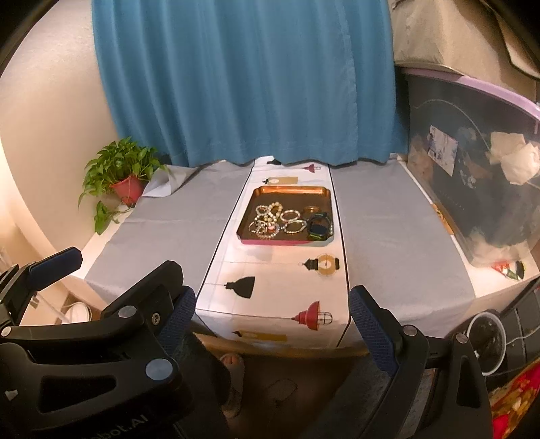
Quick one: how much further out is the copper tray located at (292,190) than the spot at pixel (240,262) (centimetres)? No need to be exact. Leave out the unit.
20
From the camera, how far is the dark watch located at (318,228) (centimetres)? No need to be exact. Leave out the unit.
52
Report the depth value at the spot at pixel (293,295). (in centimetres) No need to be exact. Leave out the unit.
40
Would you say the spot at pixel (170,238) sits under 100cm away from the camera? Yes or no?
yes
I'd like to know which is nearer the camera: the spot at pixel (212,168) or the spot at pixel (319,311).
spot at pixel (319,311)
What distance separates the spot at pixel (259,136) from the camera (centimetres)? No need to be exact. Leave out the unit.
82
